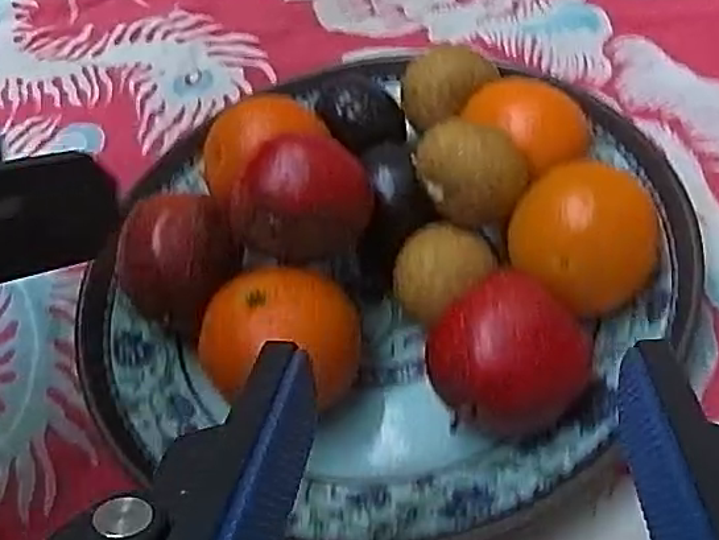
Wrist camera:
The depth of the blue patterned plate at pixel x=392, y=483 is 15.3 centimetres.
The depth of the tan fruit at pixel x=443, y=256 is 17.0 centimetres.
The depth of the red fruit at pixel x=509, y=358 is 14.5 centimetres.
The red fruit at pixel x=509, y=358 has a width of 2.9 centimetres.
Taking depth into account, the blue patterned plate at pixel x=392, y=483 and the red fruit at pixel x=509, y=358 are 3.8 centimetres apart.
